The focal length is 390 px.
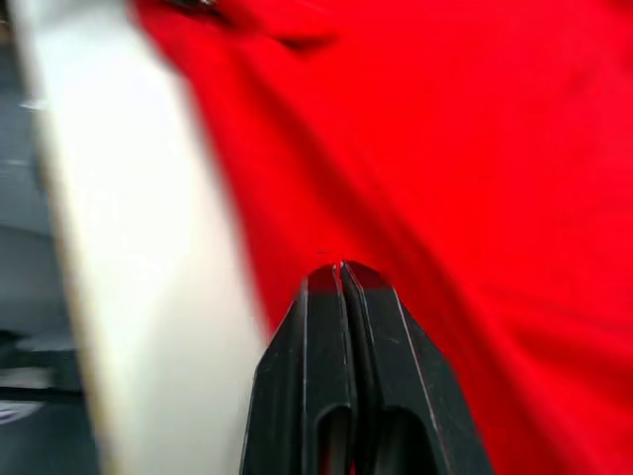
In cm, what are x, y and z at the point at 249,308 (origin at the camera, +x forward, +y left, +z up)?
(12.5, 2.1, -2.4)

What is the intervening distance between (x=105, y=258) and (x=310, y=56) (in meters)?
0.12

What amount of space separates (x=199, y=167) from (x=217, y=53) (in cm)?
5.8

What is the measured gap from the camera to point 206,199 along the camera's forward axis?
0.15 meters

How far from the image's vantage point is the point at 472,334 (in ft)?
0.36

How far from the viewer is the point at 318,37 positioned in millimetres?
179

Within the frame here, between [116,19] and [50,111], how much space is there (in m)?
0.07

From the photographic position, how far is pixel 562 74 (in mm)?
176

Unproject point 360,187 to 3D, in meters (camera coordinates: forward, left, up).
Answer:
(0.133, -0.015, 0.016)

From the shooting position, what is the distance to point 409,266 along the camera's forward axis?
0.397ft

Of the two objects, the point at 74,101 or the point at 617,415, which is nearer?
the point at 617,415

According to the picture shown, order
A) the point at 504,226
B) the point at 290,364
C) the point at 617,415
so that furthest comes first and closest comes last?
1. the point at 504,226
2. the point at 617,415
3. the point at 290,364

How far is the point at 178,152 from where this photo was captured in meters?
0.17

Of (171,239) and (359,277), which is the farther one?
(171,239)

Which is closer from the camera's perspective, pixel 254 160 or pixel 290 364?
pixel 290 364

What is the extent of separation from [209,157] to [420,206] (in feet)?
0.28

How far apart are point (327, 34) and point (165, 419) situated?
0.557ft

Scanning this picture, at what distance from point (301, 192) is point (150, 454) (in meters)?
0.09

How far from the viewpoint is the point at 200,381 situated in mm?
113

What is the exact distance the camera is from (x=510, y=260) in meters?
0.12

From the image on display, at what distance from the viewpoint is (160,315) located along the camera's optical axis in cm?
12.4

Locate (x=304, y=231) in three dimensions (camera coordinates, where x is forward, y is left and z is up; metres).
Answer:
(0.131, 0.004, 0.001)

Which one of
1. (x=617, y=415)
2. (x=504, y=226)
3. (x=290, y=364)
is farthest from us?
(x=504, y=226)
